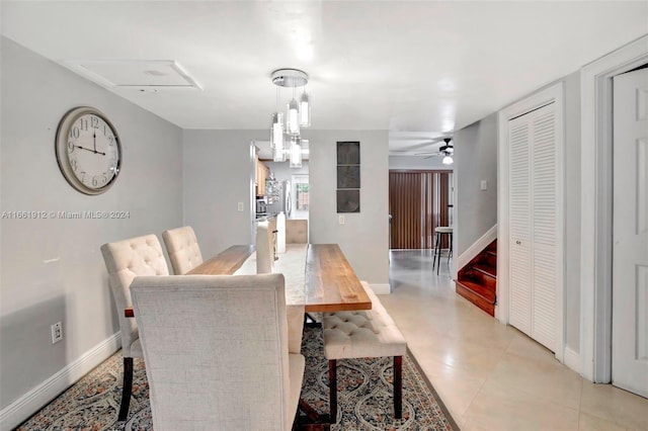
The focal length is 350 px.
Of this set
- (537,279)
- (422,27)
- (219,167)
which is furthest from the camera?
(219,167)

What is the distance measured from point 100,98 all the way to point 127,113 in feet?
1.24

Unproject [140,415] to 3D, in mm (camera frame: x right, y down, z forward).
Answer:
(-1033, 1124, 1952)

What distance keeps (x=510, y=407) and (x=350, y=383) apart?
37.3 inches

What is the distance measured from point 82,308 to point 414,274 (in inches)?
176

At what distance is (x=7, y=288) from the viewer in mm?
1876

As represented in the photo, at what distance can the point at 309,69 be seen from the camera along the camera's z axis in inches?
91.3

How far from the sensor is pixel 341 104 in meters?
3.24

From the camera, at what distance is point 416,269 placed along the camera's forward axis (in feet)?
19.7

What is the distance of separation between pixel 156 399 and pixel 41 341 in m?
1.38

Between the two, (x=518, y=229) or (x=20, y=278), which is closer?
(x=20, y=278)

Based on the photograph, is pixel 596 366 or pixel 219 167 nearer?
pixel 596 366

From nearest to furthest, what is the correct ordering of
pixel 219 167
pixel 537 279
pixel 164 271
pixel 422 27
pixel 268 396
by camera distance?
pixel 268 396, pixel 422 27, pixel 164 271, pixel 537 279, pixel 219 167

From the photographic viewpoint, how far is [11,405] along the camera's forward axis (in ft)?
6.16

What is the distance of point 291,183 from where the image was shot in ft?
28.5

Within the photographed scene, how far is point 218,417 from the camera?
125 cm

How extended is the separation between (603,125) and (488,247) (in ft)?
8.60

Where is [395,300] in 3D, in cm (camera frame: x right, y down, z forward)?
(86, 103, 419)

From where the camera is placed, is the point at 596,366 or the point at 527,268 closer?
the point at 596,366

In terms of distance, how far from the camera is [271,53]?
207 cm

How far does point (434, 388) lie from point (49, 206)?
2.69 m

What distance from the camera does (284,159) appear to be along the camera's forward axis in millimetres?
2713

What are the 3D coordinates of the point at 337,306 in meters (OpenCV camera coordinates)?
(0.06, 0.43, 1.64)
